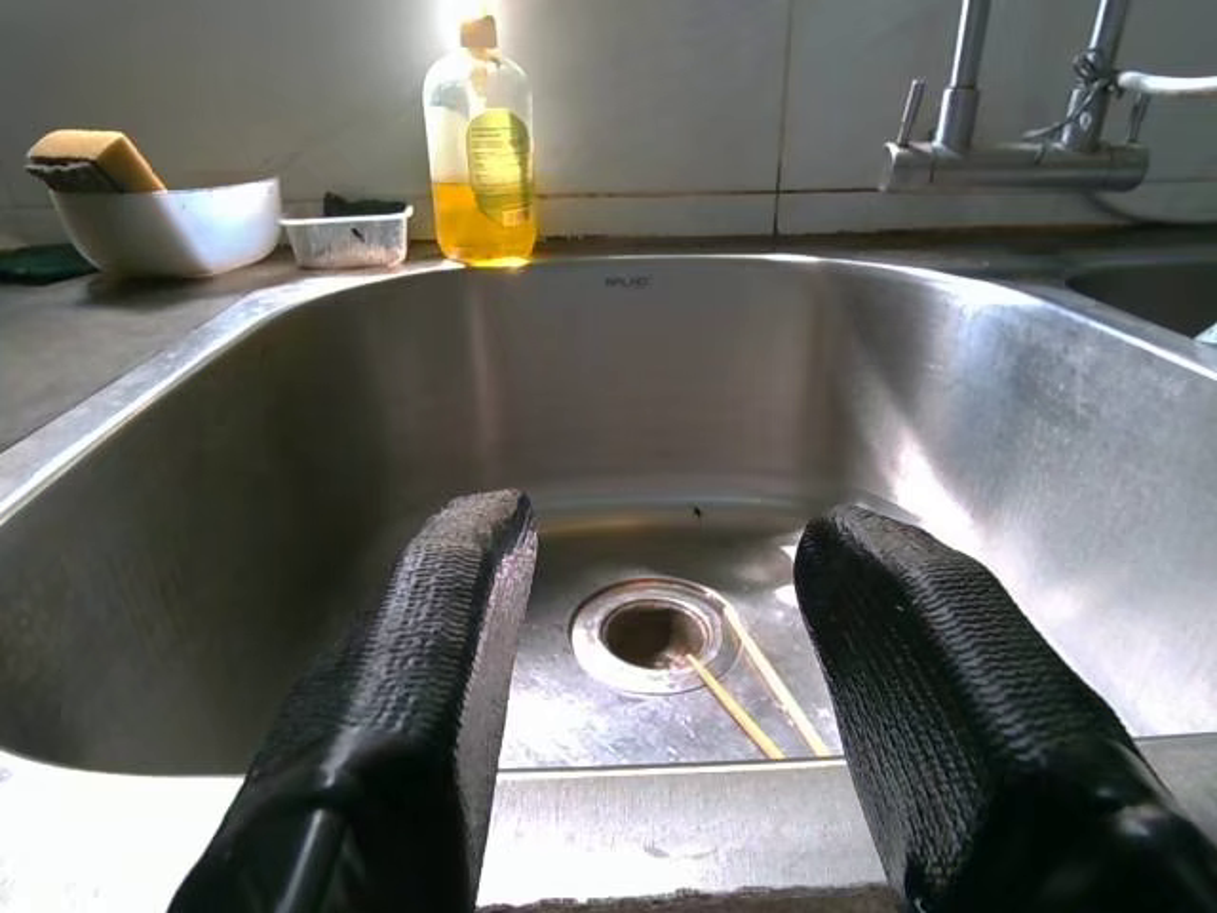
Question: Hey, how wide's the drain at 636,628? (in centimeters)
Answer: approx. 10.1 centimeters

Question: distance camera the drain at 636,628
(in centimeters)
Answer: approx. 49.1 centimeters

